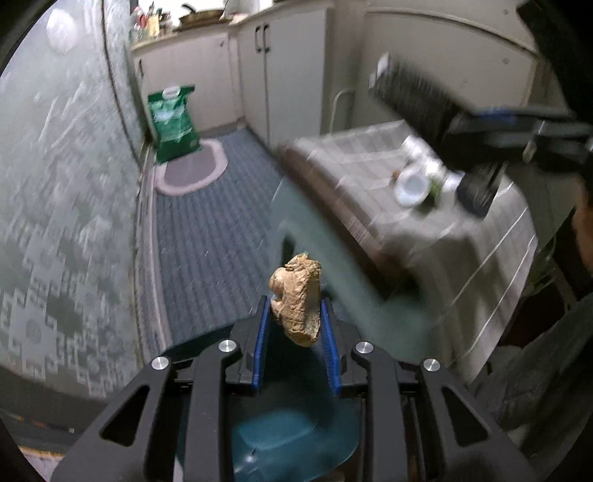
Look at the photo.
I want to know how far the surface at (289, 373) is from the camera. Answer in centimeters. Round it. 45 centimeters
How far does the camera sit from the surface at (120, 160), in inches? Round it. 22 inches
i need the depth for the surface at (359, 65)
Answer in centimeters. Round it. 42 centimeters
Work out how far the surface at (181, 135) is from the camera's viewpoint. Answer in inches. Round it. 40 inches
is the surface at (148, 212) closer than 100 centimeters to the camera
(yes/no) Yes
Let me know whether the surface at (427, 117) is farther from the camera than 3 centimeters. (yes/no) Yes
